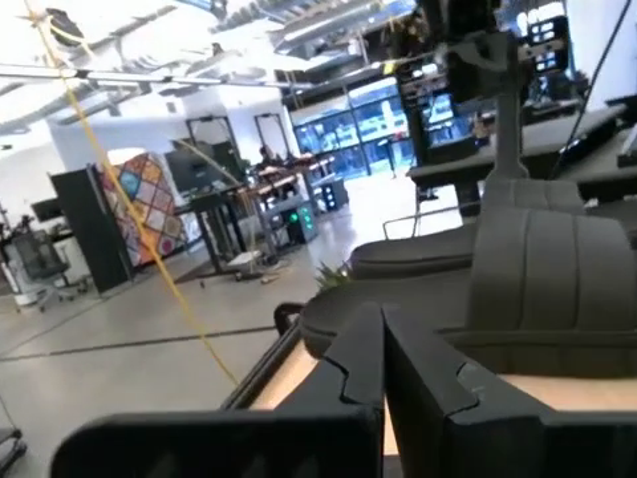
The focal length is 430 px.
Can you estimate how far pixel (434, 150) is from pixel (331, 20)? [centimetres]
Roughly 466.5 centimetres.
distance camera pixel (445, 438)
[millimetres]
Around 59 millimetres.
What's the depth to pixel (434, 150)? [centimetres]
127.4 centimetres from the camera.
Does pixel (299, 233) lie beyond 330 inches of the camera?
No.
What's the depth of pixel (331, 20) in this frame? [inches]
I'd say 207.3 inches.
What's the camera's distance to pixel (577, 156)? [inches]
The depth is 42.5 inches.
